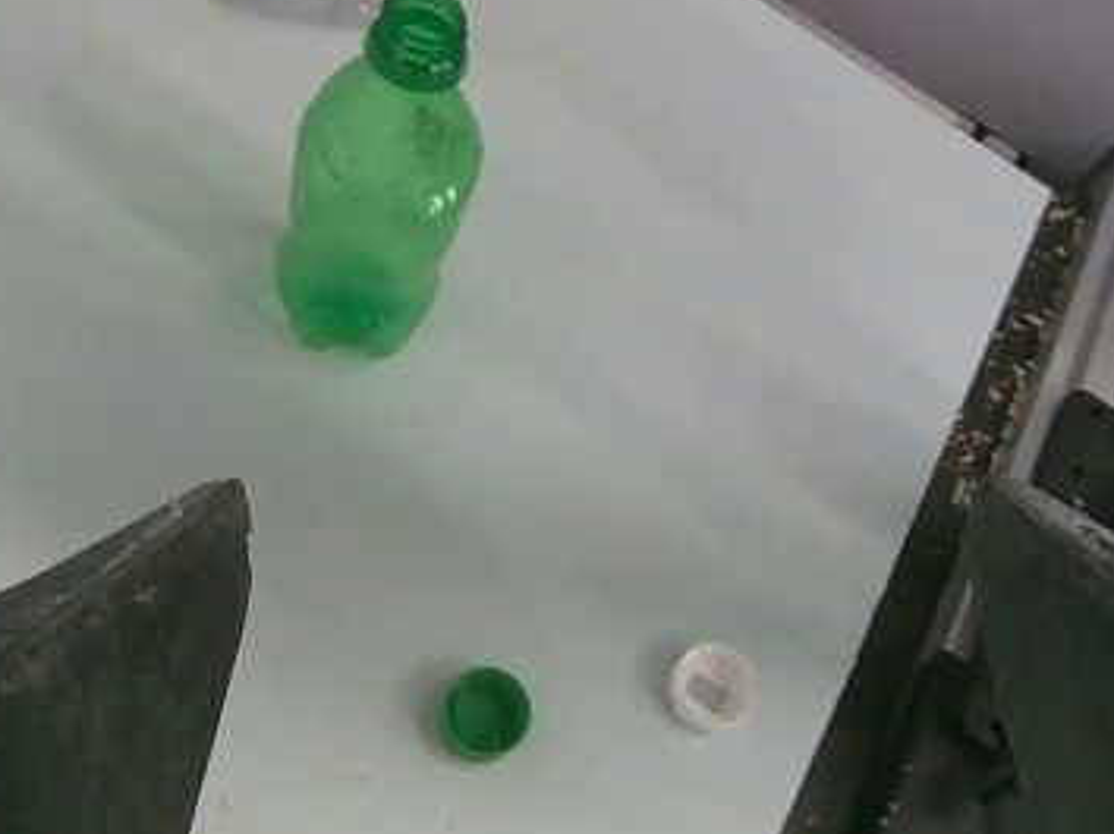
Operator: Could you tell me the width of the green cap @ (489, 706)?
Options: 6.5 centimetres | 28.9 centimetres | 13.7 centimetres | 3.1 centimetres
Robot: 3.1 centimetres
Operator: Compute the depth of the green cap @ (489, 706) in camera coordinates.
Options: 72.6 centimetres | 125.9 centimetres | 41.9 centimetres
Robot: 41.9 centimetres
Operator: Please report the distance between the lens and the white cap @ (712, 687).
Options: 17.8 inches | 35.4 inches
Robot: 17.8 inches
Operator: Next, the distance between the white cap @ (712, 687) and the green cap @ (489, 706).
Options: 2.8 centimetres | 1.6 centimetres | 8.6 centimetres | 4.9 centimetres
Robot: 8.6 centimetres
